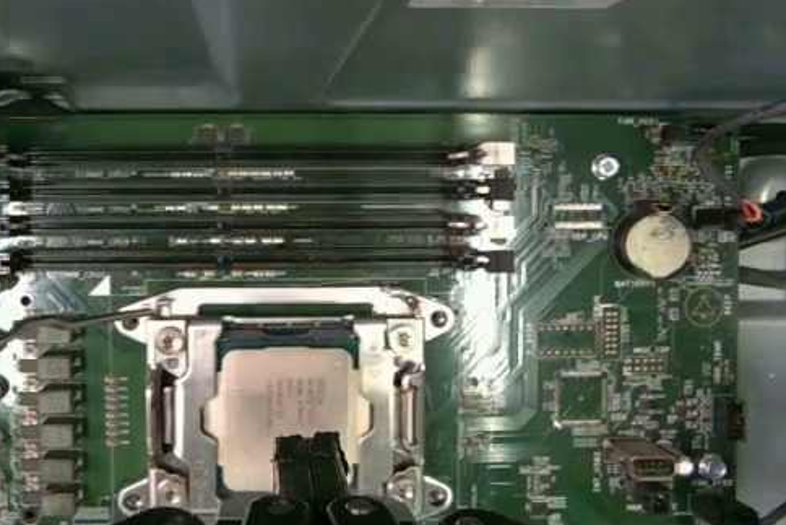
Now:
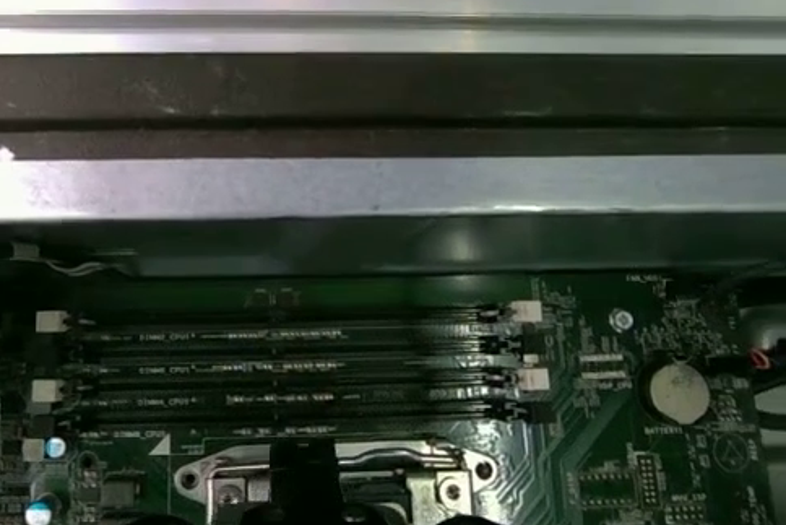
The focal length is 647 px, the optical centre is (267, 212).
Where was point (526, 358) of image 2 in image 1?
[496, 205]
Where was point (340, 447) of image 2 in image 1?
[288, 292]
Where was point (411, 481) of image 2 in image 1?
[360, 328]
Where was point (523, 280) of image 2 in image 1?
[501, 121]
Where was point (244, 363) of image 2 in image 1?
[188, 203]
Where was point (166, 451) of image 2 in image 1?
[106, 291]
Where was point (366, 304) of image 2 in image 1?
[323, 143]
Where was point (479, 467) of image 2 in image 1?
[434, 315]
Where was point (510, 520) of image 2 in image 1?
[462, 368]
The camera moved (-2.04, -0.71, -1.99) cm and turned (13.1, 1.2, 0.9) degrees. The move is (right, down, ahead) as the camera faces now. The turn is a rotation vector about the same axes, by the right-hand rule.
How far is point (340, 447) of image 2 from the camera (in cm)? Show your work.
Match in image 1: (288, 292)
Lens distortion: small
With the camera's turn undone = (288, 292) rotated by (-13.1, -1.2, -0.9) degrees = (278, 449)
Shift in x = 278 - 340 = -62 px
Pixels from centre = 278 - 267 = 11 px
Depth = (focal length * move right - pixels from centre * move ahead) / shift = (647 * (-2.04) - 11 * (-1.99)) / (-62) = (-1319.88 - (-21.89)) / (-62) = -1297.99 / (-62) = 20.9 cm
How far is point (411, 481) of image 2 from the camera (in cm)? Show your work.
Match in image 1: (360, 328)
Lens distortion: small
With the camera's turn undone = (360, 328) rotated by (-13.1, -1.2, -0.9) degrees = (355, 488)
Shift in x = 355 - 411 = -56 px
Pixels from centre = 355 - 267 = 88 px
Depth = (focal length * move right - pixels from centre * move ahead) / shift = (647 * (-2.04) - 88 * (-1.99)) / (-56) = (-1319.88 - (-175.12)) / (-56) = -1144.76 / (-56) = 20.4 cm
